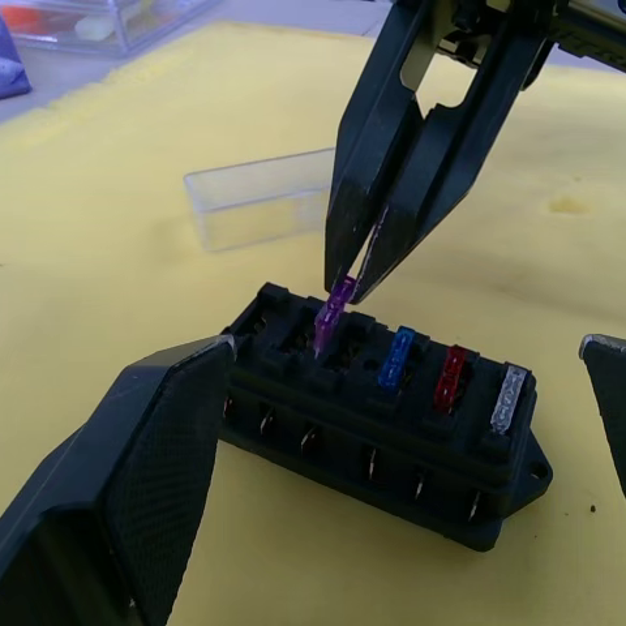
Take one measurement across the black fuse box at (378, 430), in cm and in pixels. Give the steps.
True size ≈ 4.7 cm
Edge pixels: (351, 495), (420, 334)
Size in the image = √((420 − 351)² + (495 − 334)²) = 175 px
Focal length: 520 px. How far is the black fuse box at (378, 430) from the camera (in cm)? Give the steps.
Distance = focal length × true size / size in the image = 520 × 4.7 / 175 = 14.0 cm
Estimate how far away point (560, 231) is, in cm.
24.4
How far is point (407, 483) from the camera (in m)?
0.13
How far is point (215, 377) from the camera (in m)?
0.09
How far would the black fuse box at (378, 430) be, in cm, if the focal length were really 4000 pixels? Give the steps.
Distance = focal length × true size / size in the image = 4000 × 4.7 / 175 = 107.4 cm
